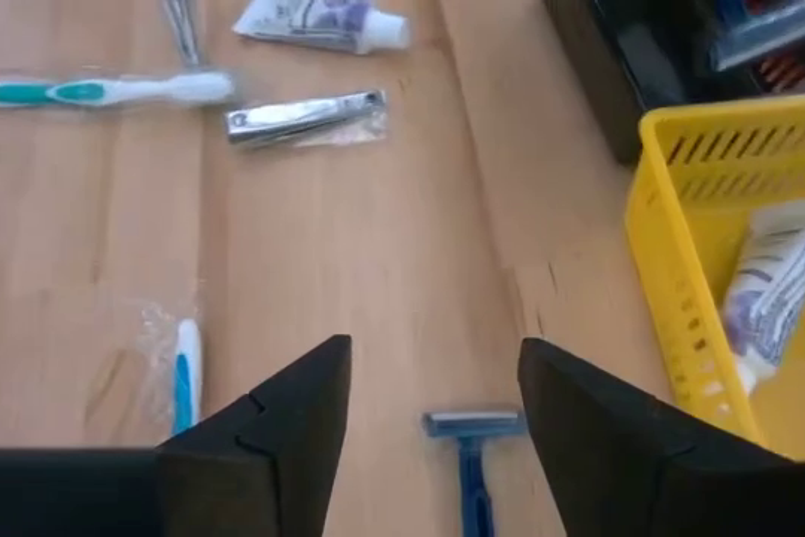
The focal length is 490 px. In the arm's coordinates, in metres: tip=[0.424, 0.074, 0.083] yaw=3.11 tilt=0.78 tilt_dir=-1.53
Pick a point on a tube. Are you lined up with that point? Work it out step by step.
Tube: at (769, 291)
Spot straight below the gripper: (443, 411)
Gap right in the image ≈ 0.123 m
Gap up in the image ≈ 0.040 m
Image right, in the arm's axes = (cos(yaw), sin(yaw)) = (cos(3.11), sin(3.11)) = (-1.000, 0.032)
Image up, in the arm's axes = (-sin(yaw), cos(yaw)) = (-0.032, -1.000)
Move = gap right * image right + gap up * image up = 0.123 * (-1.000, 0.032) + 0.040 * (-0.032, -1.000) = (-0.124, -0.036) m
Goal = tip + move = (0.424, 0.074) + (-0.124, -0.036) = (0.300, 0.038) m
Distance to move = sqrt((-0.124)^2 + (-0.036)^2) = 0.129 m
Lined up (within 0.02 m)? 0.129 >= 0.02, so no
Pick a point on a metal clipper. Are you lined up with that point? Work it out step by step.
Metal clipper: at (306, 115)
Spot straight below the gripper: (443, 411)
Gap right in the image ≈ -0.064 m
Gap up in the image ≈ 0.141 m
Image right, in the arm's axes = (cos(yaw), sin(yaw)) = (cos(3.11), sin(3.11)) = (-1.000, 0.032)
Image up, in the arm's axes = (-sin(yaw), cos(yaw)) = (-0.032, -1.000)
Move = gap right * image right + gap up * image up = -0.064 * (-1.000, 0.032) + 0.141 * (-0.032, -1.000) = (0.059, -0.143) m
Goal = tip + move = (0.424, 0.074) + (0.059, -0.143) = (0.483, -0.069) m
Distance to move = sqrt(0.059^2 + (-0.143)^2) = 0.155 m
Lined up (within 0.02 m)? 0.155 >= 0.02, so no
